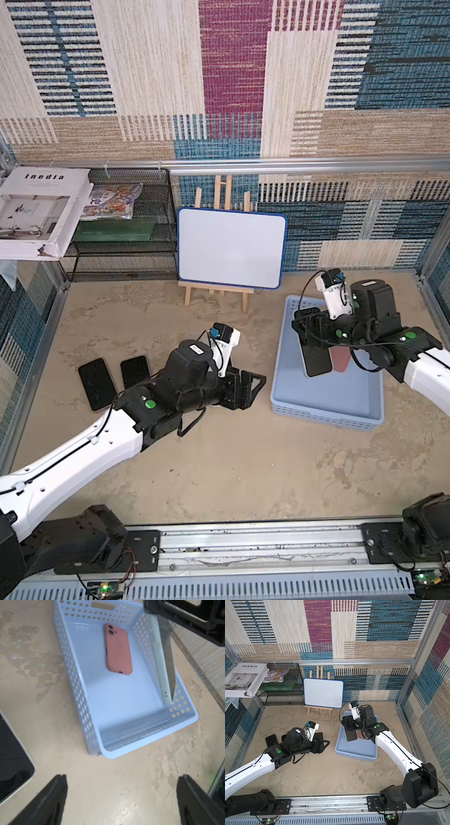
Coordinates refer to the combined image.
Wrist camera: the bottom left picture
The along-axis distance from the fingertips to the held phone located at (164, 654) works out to 10.0 centimetres.
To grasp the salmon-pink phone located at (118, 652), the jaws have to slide left.
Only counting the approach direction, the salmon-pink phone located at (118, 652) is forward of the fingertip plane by 35.4 centimetres.
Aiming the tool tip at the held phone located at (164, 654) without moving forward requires 4.1 centimetres right and 4.8 centimetres up.
